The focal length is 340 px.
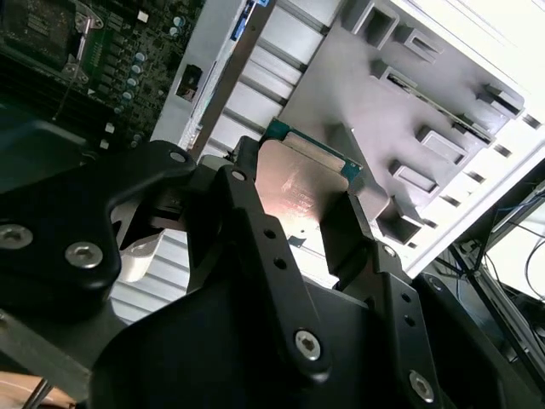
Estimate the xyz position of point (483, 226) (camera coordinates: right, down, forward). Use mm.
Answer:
(874, 96, 1379)

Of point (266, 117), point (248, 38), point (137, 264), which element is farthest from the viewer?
point (266, 117)

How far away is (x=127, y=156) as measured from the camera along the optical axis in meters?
0.095

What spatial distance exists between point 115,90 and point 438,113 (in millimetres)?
334

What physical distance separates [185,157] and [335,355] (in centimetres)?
7.3

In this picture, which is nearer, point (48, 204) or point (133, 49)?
point (48, 204)

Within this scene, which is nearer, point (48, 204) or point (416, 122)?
point (48, 204)

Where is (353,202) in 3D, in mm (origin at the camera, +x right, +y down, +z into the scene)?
(35, 0, 144)

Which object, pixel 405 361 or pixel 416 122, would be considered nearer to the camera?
pixel 405 361

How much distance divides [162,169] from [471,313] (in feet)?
6.827

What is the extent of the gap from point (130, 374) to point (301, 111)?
336 millimetres

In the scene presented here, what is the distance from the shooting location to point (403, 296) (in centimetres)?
9.4

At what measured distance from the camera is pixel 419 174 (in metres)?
0.386

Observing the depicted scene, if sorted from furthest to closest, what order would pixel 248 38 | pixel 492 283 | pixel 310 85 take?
pixel 492 283, pixel 310 85, pixel 248 38

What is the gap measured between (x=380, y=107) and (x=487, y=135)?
11.2 cm

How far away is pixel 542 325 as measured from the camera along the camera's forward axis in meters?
1.739

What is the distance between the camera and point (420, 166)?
1.280 ft

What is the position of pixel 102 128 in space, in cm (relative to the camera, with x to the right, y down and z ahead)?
(-17.7, -7.9, 35.4)

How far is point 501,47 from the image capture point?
0.324 meters

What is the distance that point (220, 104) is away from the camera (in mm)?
342

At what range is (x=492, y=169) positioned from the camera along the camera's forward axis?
1.306 ft

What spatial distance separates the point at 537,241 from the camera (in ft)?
4.397
